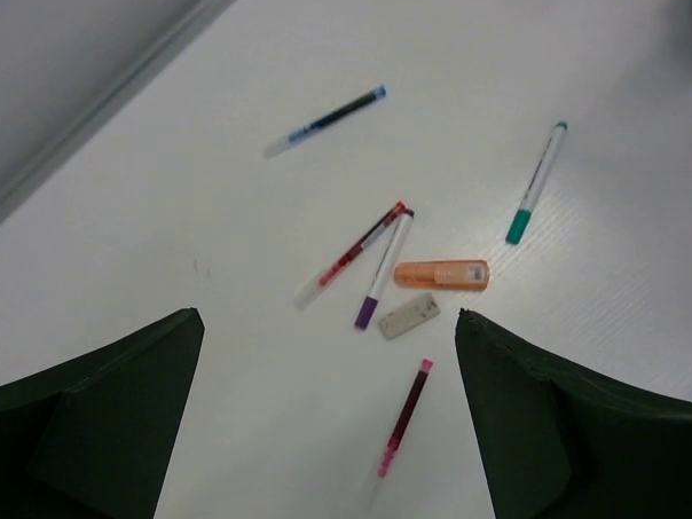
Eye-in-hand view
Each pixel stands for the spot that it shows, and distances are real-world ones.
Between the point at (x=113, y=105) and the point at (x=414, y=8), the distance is 37.1 cm.
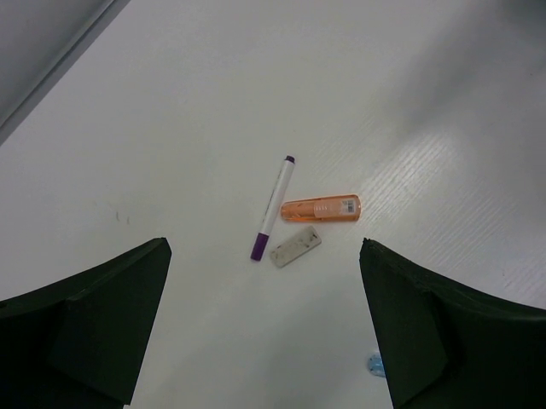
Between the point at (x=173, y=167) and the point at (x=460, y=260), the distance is 33.6 cm.
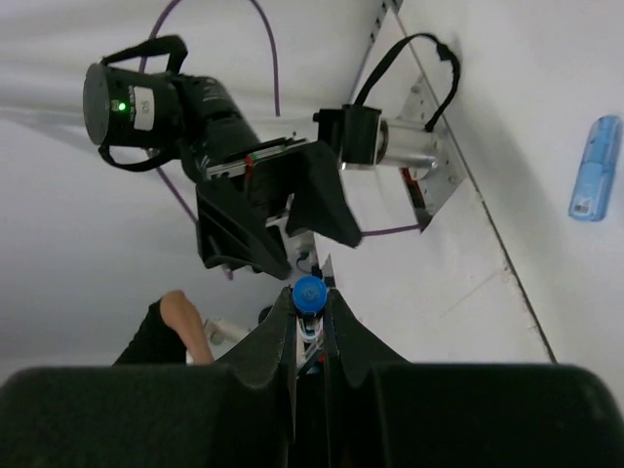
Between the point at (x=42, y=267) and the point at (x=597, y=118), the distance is 156.9 cm.
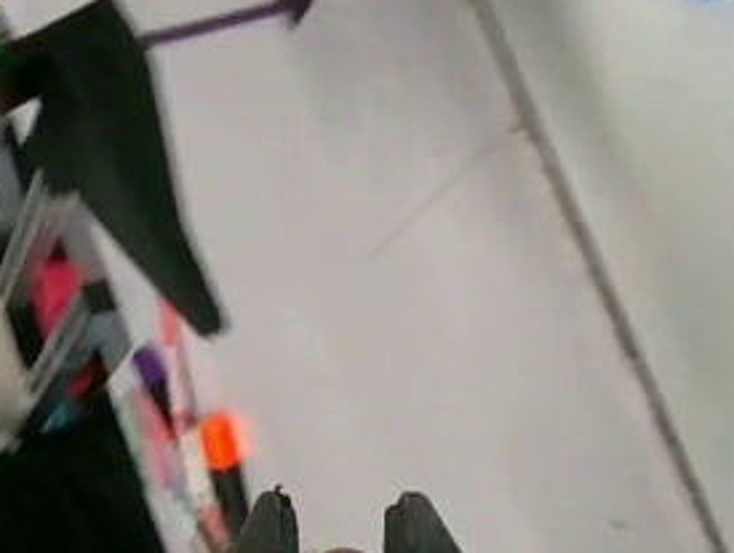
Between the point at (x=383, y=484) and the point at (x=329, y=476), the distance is 5.9 cm.
